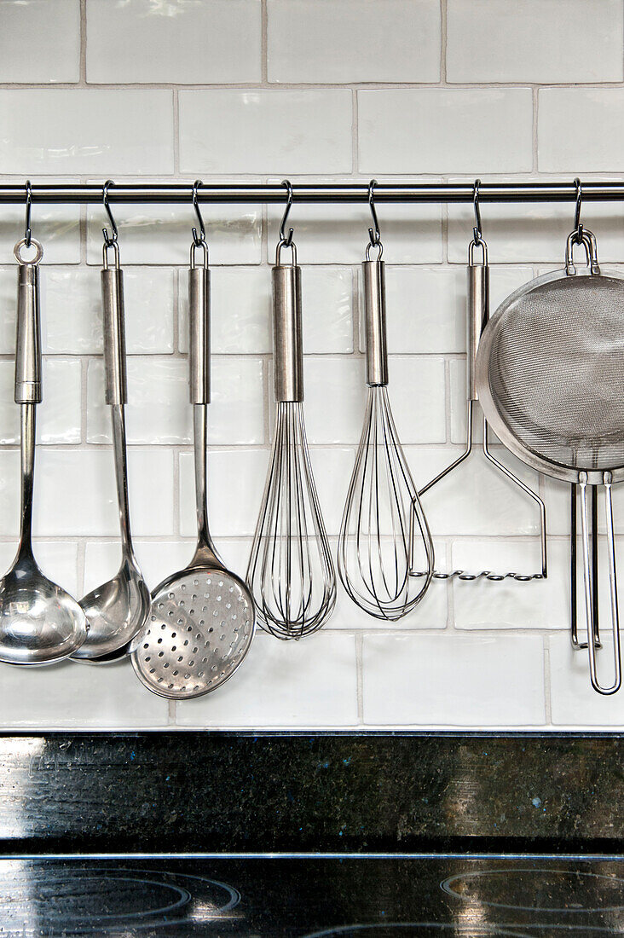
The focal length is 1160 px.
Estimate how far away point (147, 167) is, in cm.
91.6
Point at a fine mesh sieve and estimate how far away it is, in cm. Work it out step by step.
Position in the image: (563, 390)
Opposite edges: (570, 236), (601, 691)
Size in pixels = sqrt((601 - 570)^2 + (691 - 236)^2) = 456 px
Physical size: about 34.2 cm
Depth = focal length * physical size / size in pixels = 1160 * 34.2 / 456 = 87.0 cm
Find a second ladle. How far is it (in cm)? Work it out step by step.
Position in the image: (130, 582)
Opposite edges: (114, 241), (114, 657)
Size in pixels = 657 - 241 = 416 px
Physical size: about 31.8 cm
Depth = focal length * physical size / size in pixels = 1160 * 31.8 / 416 = 88.7 cm
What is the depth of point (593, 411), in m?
0.869
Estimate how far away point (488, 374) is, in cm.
88.1
